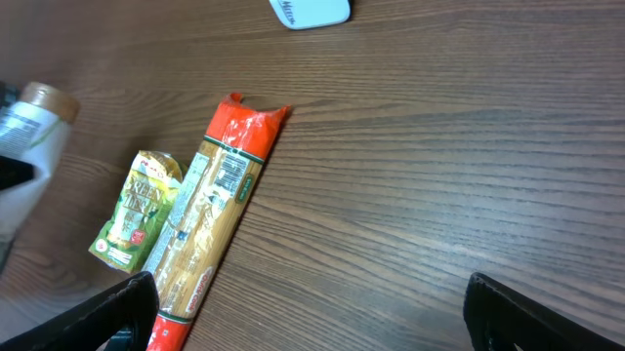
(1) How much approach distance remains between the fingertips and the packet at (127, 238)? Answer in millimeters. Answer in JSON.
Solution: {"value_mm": 210}
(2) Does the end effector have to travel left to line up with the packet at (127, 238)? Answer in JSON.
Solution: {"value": true}
